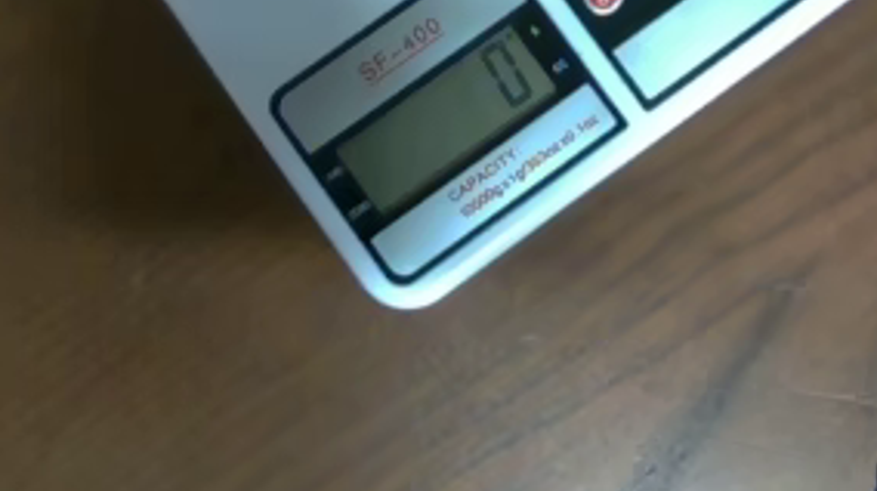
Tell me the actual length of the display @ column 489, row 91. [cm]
5.1

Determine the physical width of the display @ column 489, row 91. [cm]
1.9

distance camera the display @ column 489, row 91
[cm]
24.0

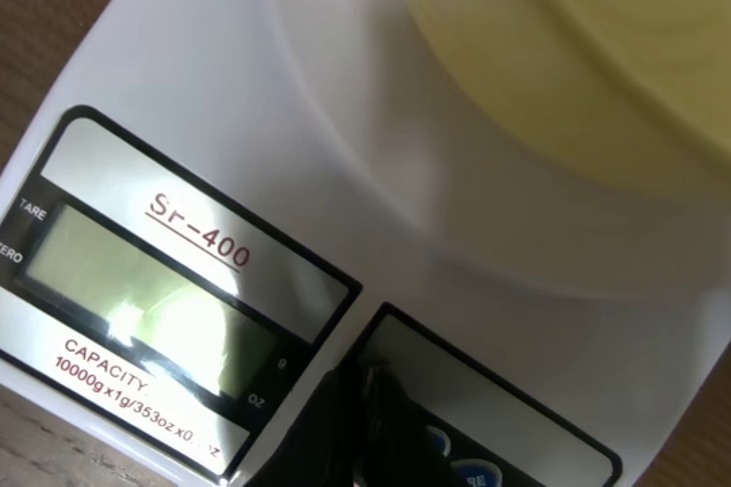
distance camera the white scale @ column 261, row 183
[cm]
8.8

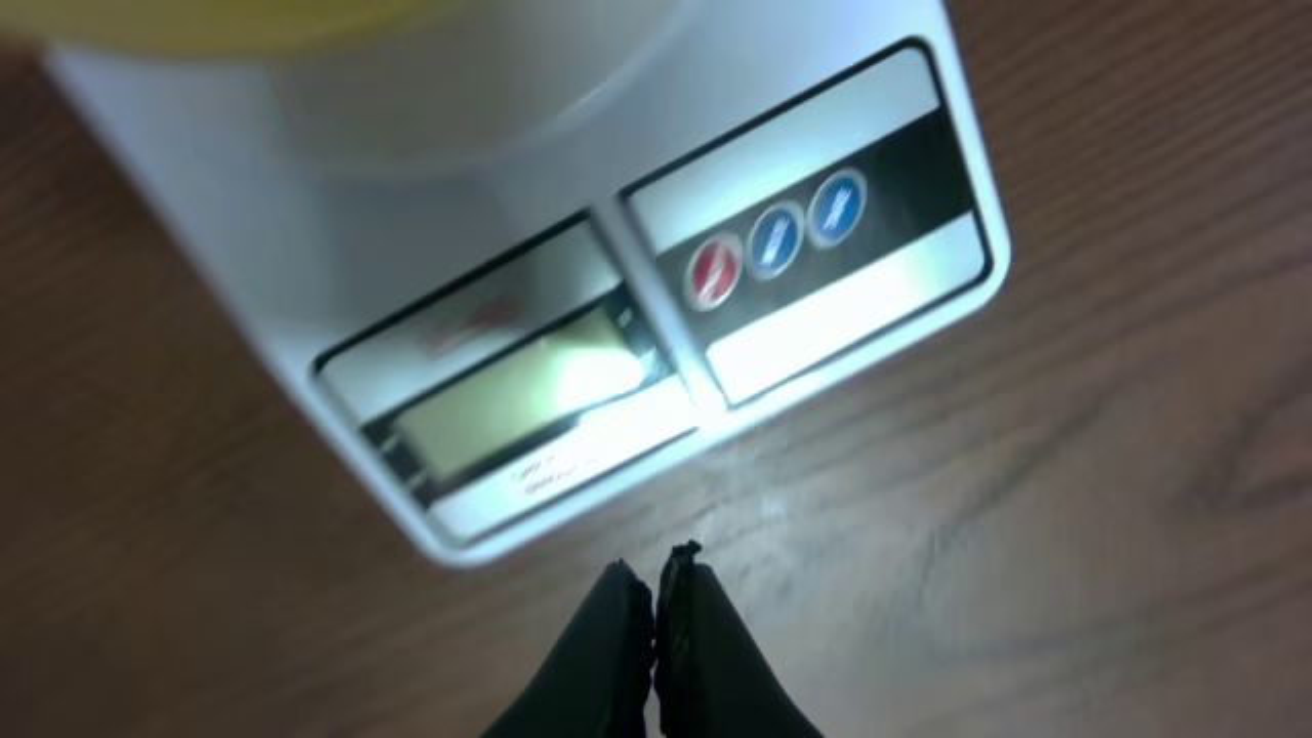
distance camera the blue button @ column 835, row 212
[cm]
13.9

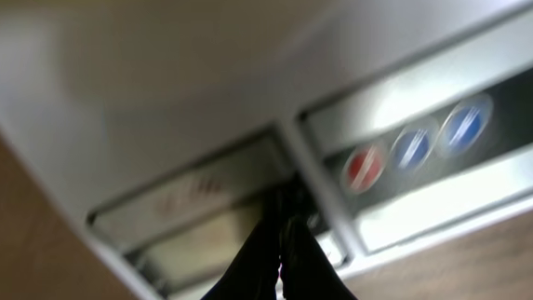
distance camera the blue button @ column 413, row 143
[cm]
8.3

